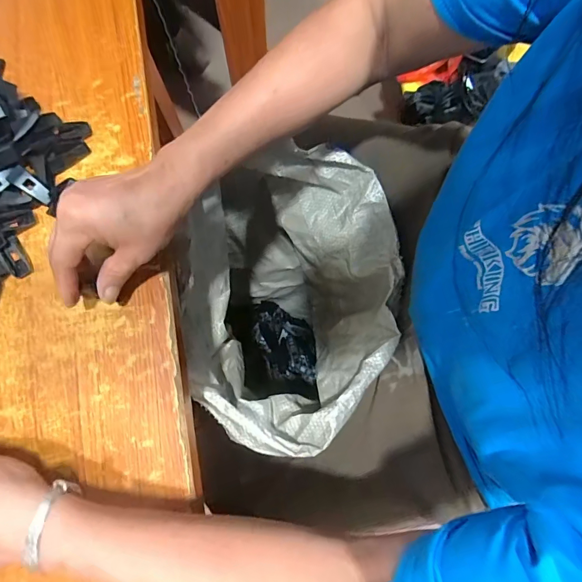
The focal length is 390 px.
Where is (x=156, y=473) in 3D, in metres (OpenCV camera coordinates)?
(-0.114, 0.155, 0.332)

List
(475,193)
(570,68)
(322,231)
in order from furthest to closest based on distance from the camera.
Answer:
(322,231)
(475,193)
(570,68)

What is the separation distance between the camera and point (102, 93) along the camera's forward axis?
1.303 feet

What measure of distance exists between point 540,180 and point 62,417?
0.421 meters

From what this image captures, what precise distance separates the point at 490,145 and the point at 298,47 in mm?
173

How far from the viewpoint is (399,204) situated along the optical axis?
498mm

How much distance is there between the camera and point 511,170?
29.1 cm

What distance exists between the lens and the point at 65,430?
0.338 metres

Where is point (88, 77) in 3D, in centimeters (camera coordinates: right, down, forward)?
(-20.7, -21.8, 39.9)

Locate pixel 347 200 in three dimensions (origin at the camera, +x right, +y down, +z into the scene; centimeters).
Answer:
(7.3, -11.8, 50.5)

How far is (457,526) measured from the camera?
8.63 inches

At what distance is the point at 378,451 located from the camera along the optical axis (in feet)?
1.446

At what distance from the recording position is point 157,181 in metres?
0.293

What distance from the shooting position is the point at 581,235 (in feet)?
0.817

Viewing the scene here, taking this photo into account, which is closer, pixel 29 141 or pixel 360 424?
pixel 29 141

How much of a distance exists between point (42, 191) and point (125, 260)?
0.142 meters

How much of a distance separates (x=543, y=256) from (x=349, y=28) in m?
0.229

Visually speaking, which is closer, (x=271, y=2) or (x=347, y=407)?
(x=347, y=407)

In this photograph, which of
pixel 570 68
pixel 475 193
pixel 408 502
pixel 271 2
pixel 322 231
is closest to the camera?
pixel 570 68

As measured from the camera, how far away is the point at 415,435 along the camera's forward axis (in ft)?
1.424

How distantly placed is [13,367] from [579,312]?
0.444m

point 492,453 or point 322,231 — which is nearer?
point 492,453

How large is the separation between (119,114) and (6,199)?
134mm
